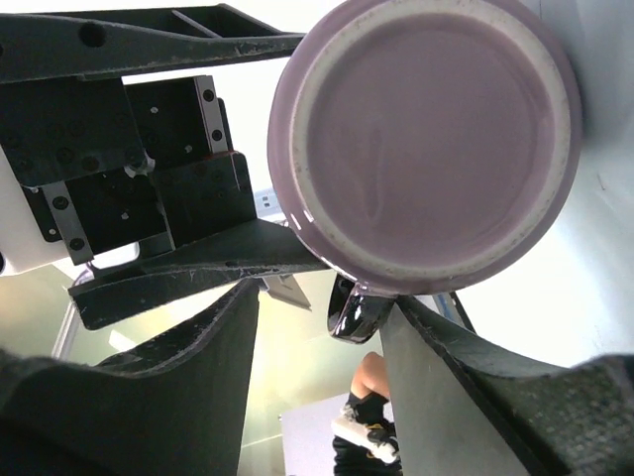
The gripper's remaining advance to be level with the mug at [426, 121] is 0.8 cm.
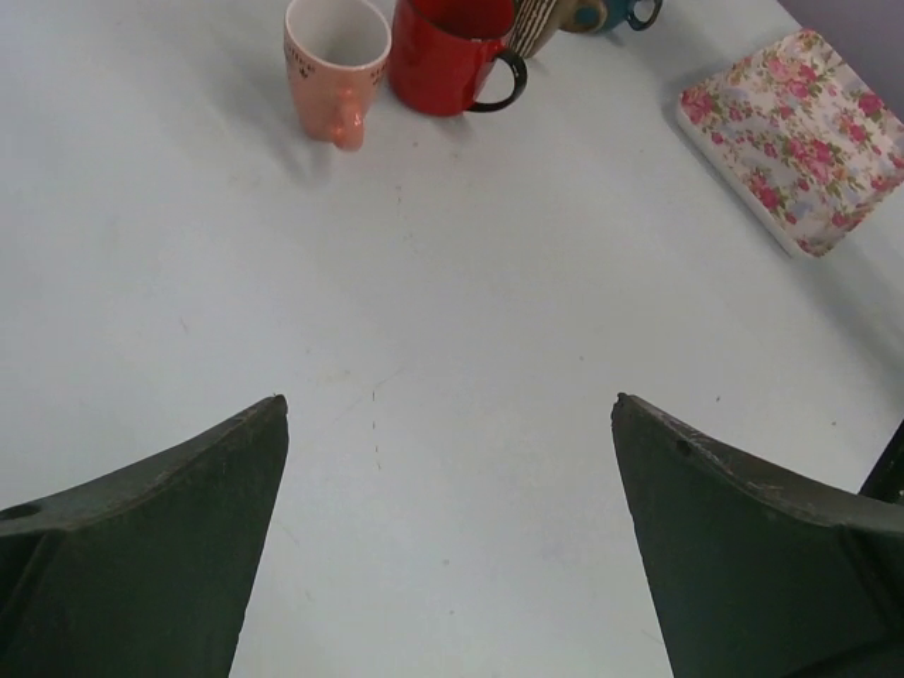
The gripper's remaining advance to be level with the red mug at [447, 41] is 33.8 cm.
